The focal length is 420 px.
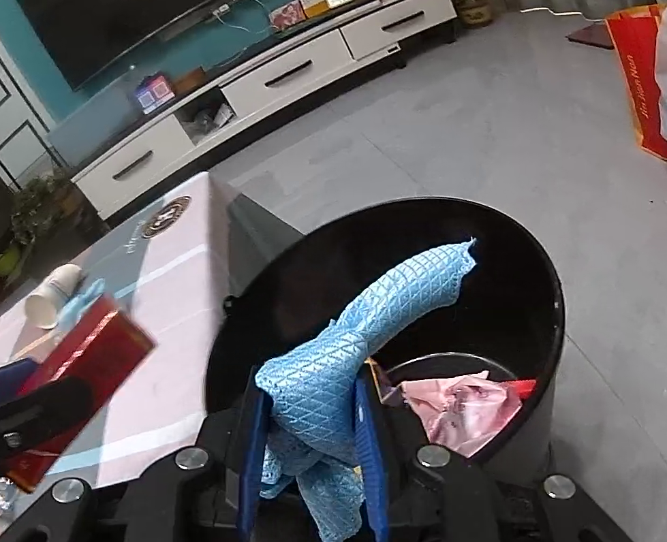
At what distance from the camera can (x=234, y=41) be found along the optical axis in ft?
6.008

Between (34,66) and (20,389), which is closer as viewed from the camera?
(20,389)

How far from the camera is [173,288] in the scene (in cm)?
37.8

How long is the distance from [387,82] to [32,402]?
6.311ft

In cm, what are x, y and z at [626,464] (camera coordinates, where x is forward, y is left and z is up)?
(42.4, -40.4, -26.2)

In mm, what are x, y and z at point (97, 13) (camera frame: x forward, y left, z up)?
(1510, 1128, 1258)

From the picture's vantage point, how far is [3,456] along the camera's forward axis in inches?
3.61

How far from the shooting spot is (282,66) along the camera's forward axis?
5.608ft

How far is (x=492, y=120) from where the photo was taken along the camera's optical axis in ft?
3.878

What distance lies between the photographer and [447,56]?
1.743m

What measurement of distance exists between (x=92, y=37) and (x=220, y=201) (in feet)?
5.893

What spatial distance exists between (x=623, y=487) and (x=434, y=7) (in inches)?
80.53

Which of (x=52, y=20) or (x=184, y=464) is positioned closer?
(x=184, y=464)

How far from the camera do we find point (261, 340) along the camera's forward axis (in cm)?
30.3

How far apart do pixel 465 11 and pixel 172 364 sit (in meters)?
2.303

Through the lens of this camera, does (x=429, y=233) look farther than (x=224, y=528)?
Yes

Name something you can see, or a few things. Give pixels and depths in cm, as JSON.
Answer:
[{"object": "blue cloth", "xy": [355, 333], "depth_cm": 12.5}, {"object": "black bin", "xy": [526, 265], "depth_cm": 23.9}]

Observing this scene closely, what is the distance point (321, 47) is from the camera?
1.704 meters
